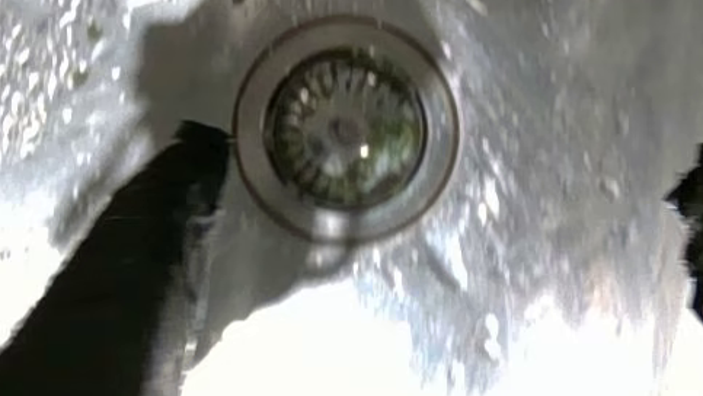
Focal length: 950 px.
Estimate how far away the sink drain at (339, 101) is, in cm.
49.7
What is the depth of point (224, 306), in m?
0.508
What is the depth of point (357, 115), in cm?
50.4
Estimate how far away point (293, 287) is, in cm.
51.0
